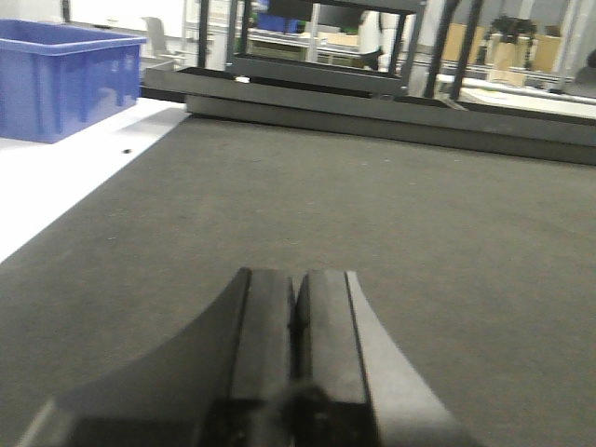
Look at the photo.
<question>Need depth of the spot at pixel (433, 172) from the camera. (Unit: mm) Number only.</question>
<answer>789</answer>
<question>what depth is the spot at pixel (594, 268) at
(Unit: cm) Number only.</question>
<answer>51.7</answer>
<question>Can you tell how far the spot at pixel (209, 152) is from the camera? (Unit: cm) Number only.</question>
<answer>75.3</answer>
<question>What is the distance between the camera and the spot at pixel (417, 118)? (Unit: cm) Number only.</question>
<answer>97.0</answer>
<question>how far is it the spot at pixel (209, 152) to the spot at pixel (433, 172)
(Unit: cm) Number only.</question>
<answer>38.1</answer>
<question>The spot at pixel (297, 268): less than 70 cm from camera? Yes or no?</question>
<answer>Yes</answer>
